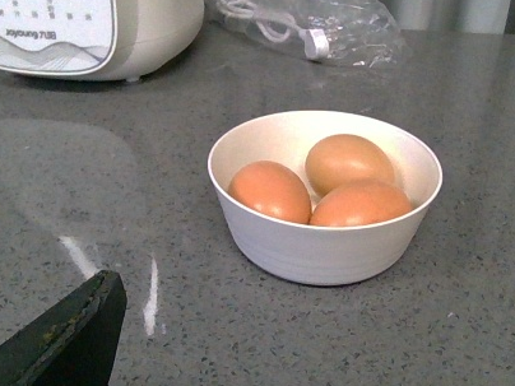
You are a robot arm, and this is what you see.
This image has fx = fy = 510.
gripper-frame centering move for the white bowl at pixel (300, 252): right: 1 mm; down: 75 mm
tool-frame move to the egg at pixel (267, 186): left: 15 mm; down: 61 mm; forward: 137 mm
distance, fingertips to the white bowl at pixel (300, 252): 128 mm
